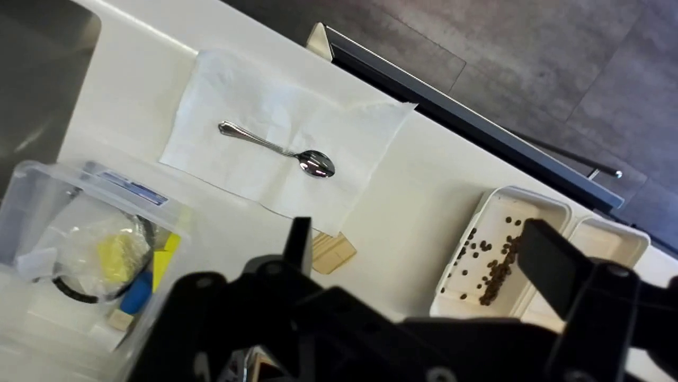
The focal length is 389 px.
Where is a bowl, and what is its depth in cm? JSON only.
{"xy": [548, 208], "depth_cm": 58.6}
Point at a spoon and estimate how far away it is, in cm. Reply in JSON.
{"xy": [299, 155], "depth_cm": 54.6}
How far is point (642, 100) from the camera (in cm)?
141.0
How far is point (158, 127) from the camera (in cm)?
52.5
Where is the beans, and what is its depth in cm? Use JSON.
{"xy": [497, 276], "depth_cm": 62.7}
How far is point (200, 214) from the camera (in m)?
0.570
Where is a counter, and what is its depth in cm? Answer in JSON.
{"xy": [413, 223], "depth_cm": 59.9}
